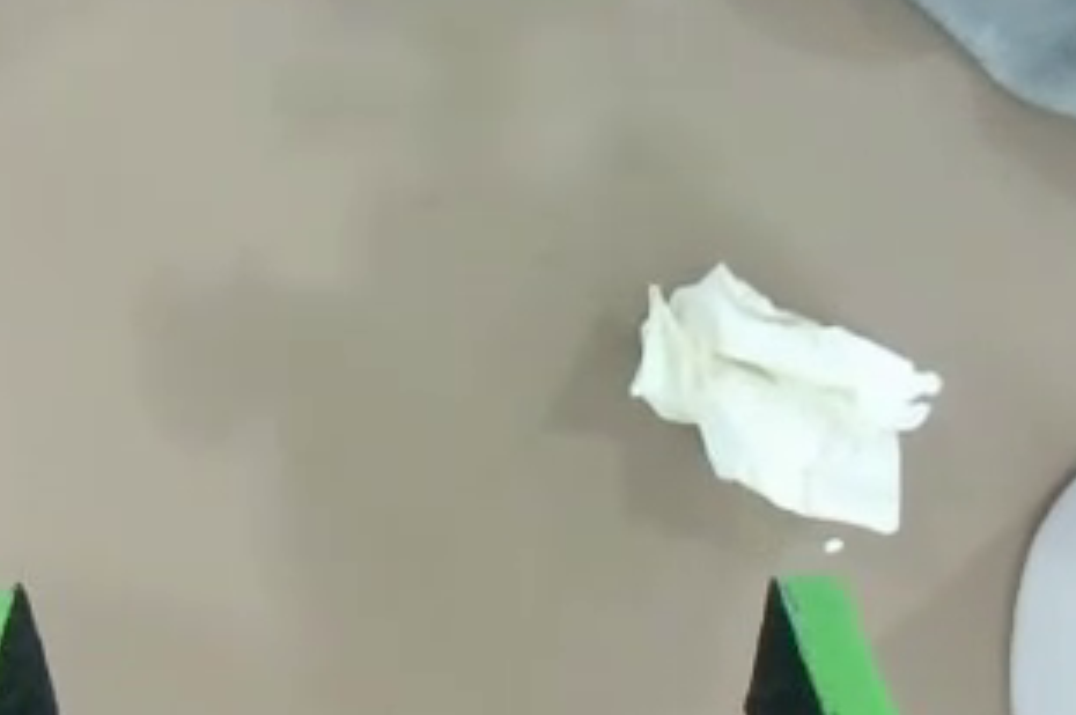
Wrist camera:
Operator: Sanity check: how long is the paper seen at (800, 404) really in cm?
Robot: 7.8
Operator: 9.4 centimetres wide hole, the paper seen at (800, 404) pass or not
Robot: yes
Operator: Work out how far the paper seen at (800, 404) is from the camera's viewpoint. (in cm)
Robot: 32.3
